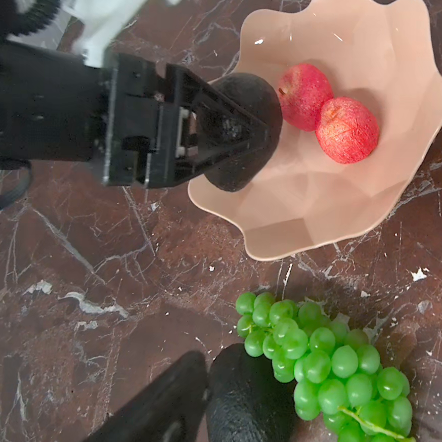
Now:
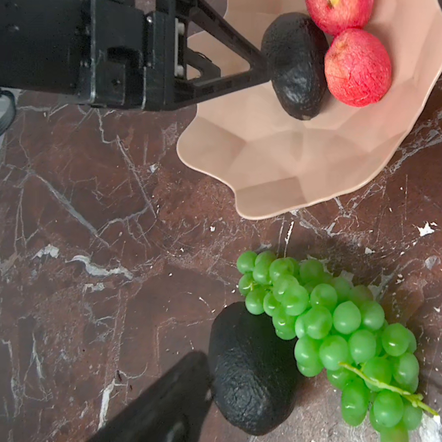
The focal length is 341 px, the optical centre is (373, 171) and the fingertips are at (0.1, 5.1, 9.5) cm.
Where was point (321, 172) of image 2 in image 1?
[326, 215]
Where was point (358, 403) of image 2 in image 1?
out of view
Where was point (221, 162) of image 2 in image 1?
[230, 202]
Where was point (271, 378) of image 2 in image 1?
[269, 421]
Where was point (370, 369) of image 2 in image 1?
[366, 413]
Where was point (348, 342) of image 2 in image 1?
[345, 386]
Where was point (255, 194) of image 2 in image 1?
[263, 235]
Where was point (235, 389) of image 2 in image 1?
[233, 433]
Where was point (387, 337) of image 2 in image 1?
[382, 380]
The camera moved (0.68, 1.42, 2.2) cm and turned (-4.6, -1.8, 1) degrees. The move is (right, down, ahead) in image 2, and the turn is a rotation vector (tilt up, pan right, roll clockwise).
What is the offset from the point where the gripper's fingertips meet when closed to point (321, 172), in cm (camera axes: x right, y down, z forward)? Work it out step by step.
Same point in image 1: (326, 215)
Lens distortion: small, but non-square pixels can throw off triangulation
Estimated depth ≈ 28.4 cm
Right of the camera = (x − centre x) × depth ÷ focal length = (321 − 373) × 28.4 ÷ 341 = -4.3 cm
Down from the camera = (y − centre y) × depth ÷ focal length = (172 − 171) × 28.4 ÷ 341 = 0.1 cm
Offset = (right, down, depth) − fingertips = (-4.3, 0.1, 28.4) − (0.1, 5.1, 9.5) = (-4.4, -5.0, 18.9) cm
Is that point where the fingertips would close? no
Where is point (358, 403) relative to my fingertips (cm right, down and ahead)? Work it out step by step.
Same point in image 1: out of view, so can't triangulate
Estimated depth ≈ 22.3 cm
Right of the camera ≈ -1.0 cm
Down from the camera ≈ 14.2 cm
Offset = (right, down, depth) − fingertips = (-1.0, 14.2, 22.3) − (0.1, 5.1, 9.5) = (-1.1, 9.1, 12.8) cm
Is that point where the fingertips would close? no
